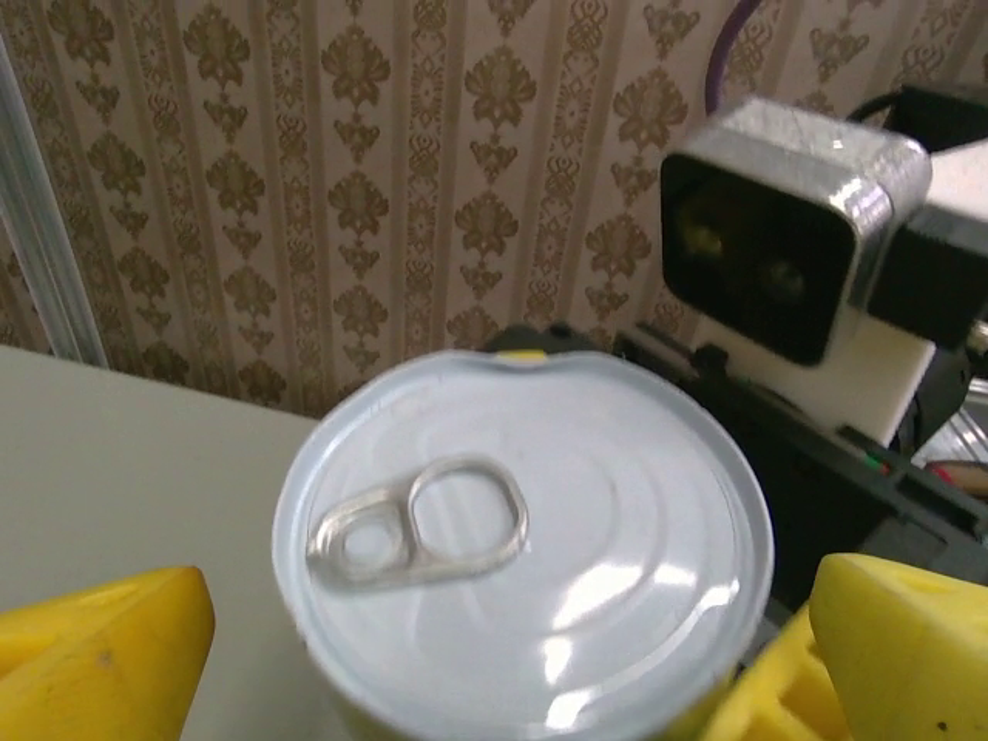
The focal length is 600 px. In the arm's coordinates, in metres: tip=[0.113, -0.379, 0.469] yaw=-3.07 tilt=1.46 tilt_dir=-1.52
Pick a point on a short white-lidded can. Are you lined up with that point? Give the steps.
Short white-lidded can: at (588, 633)
Going straight down, the gripper lands at: (510, 591)
Offset right in the picture ≈ 0.010 m
Offset up in the picture ≈ -0.011 m
Picture right, in the arm's axes = (cos(yaw), sin(yaw)) = (cos(-3.07), sin(-3.07)) = (-0.997, -0.072)
Picture up, in the arm's axes = (-sin(yaw), cos(yaw)) = (0.072, -0.997)
Move = offset right × picture right + offset up × picture up = 0.010 × (-0.997, -0.072) + (-0.011) × (0.072, -0.997) = (-0.011, 0.010) m
Goal = tip + move = (0.113, -0.379) + (-0.011, 0.010) = (0.102, -0.369) m
Length of the move = √((-0.011)² + 0.010²) = 0.015 m
Lined up (within 0.02 m)? 0.015 < 0.02, so yes
